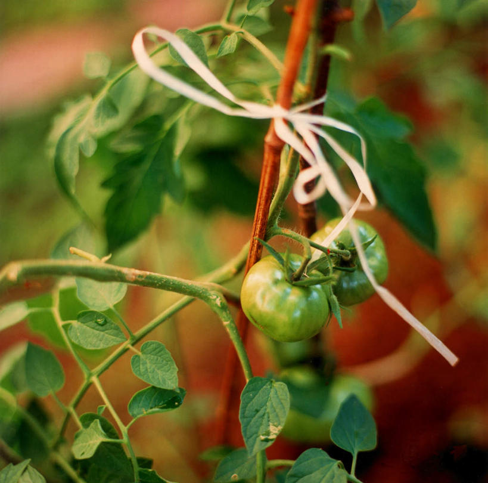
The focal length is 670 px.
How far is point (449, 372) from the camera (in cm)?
72.8
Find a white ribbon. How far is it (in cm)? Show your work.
Location: (294, 141)
Edge pixels: (146, 27), (456, 358)
Span in pixels = √((456 - 146)² + (358 - 27)²) = 453 px
Actual span ≈ 24.8 cm
Distance = focal length × actual span / span in pixels = 670 × 24.8 / 453 = 36.7 cm
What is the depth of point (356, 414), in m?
0.427
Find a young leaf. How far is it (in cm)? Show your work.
Location: (141, 189)
Edge pixels: (109, 250), (177, 128)
Span in pixels = √((177 - 109)² + (250 - 128)²) = 140 px
Actual span ≈ 10.1 cm
Distance = focal length × actual span / span in pixels = 670 × 10.1 / 140 = 48.3 cm
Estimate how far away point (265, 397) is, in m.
0.377
